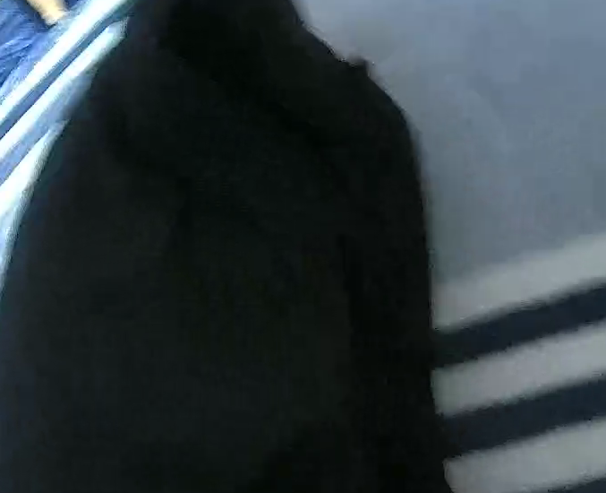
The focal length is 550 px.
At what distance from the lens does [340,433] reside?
0.426 ft

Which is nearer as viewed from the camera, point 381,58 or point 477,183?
point 477,183

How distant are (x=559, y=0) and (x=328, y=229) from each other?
137 millimetres

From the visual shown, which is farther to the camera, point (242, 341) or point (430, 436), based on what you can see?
point (242, 341)

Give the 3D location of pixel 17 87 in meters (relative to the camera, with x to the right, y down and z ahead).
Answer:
(-0.480, -0.301, 0.825)

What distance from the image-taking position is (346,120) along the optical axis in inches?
6.92

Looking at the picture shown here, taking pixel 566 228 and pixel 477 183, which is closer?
pixel 566 228

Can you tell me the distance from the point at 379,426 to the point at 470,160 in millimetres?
91

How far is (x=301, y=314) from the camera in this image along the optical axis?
0.497 ft

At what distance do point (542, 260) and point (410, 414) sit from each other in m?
0.06

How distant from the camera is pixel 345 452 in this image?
12.7 centimetres

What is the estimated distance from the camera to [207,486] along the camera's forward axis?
0.14m

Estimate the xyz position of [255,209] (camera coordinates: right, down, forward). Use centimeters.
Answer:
(-1.5, -1.2, 17.3)

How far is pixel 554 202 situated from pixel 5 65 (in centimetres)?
116.5

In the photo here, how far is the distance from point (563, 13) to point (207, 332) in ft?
0.57

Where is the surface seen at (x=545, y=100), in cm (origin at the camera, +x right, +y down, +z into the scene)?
(7.7, -5.3, 16.7)

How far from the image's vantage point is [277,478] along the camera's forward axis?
13.1 cm

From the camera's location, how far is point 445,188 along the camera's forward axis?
0.17 metres

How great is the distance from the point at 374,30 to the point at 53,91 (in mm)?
477

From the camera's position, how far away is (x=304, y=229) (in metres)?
0.16

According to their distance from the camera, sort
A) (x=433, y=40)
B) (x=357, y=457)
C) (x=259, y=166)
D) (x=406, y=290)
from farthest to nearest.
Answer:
(x=433, y=40) > (x=259, y=166) > (x=406, y=290) > (x=357, y=457)

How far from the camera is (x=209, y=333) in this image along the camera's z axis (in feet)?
0.53

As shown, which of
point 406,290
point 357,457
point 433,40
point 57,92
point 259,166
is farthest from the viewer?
point 57,92
